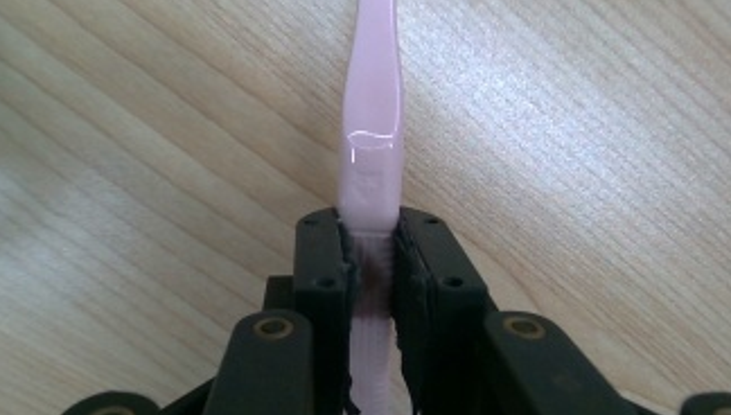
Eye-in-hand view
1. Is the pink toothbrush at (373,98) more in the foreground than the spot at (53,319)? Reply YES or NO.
YES
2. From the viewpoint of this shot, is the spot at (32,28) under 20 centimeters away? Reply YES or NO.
YES
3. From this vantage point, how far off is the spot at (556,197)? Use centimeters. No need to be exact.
13 centimeters
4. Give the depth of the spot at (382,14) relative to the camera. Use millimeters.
112 millimeters
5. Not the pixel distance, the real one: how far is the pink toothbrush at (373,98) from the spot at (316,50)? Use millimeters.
36 millimeters
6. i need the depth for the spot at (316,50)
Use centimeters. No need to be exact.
12 centimeters
